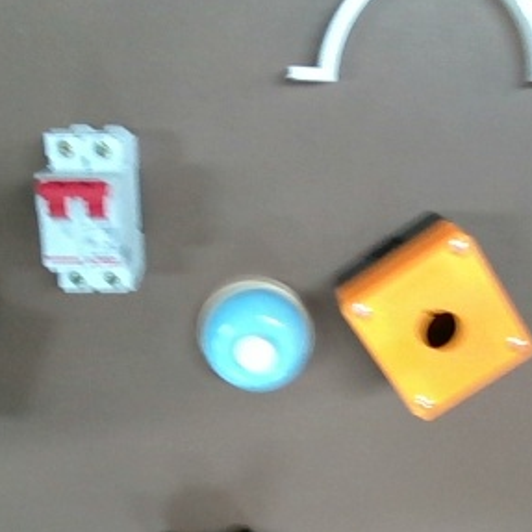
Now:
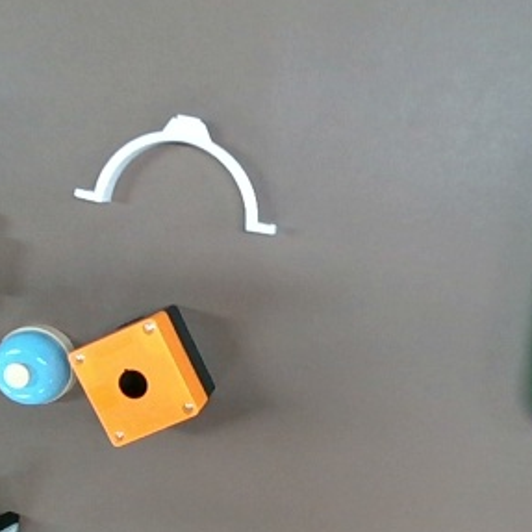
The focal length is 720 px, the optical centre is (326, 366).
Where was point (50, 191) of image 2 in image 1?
[241, 81]
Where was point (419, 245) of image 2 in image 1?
out of view
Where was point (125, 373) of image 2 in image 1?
[426, 317]
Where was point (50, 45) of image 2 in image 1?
out of view
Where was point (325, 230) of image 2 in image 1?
out of view
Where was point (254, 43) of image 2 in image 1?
out of view
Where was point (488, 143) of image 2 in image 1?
out of view
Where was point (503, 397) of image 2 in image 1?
out of view
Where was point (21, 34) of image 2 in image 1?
out of view
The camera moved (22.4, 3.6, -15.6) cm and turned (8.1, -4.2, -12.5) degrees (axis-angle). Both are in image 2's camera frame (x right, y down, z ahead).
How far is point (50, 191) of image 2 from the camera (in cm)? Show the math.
Same point in image 1: (241, 81)
Lens distortion: small
Without the rotation = (241, 81) rotated by (-8.1, 4.2, 12.5) degrees = (346, 188)
Disparity in x = 346 − 50 = 296 px
Pixels from centre = 346 − 326 = 20 px
Depth = (focal length × move right − pixels from centre × move ahead) / disparity = (720 × 22.4 − 20 × (-15.6)) / 296 = (16128 − (-312)) / 296 = 16440 / 296 = 55.5 cm
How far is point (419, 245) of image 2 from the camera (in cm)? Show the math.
Same point in image 1: out of view, so can't triangulate
Estimated depth ≈ 54.6 cm
